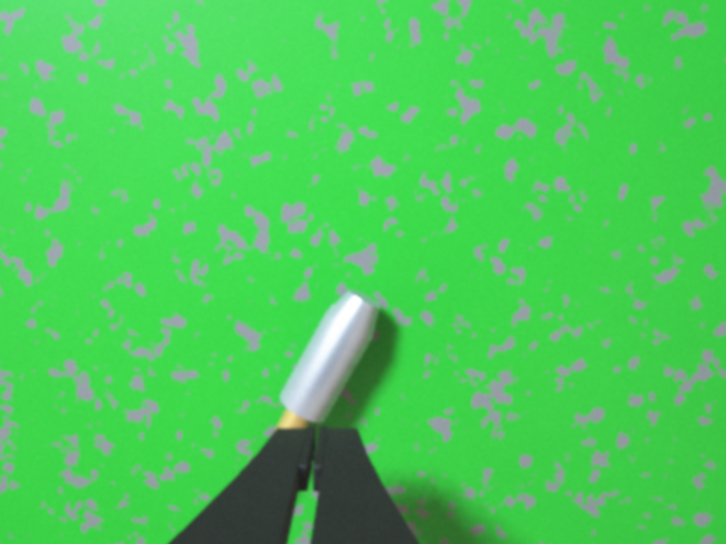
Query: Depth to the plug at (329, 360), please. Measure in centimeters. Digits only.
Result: 15.6
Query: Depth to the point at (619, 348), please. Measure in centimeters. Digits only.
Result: 16.7
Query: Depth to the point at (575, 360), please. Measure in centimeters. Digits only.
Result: 16.8
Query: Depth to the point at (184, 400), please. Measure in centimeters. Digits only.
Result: 17.1
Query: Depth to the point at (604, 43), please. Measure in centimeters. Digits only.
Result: 15.5
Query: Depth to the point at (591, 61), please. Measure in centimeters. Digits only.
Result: 15.6
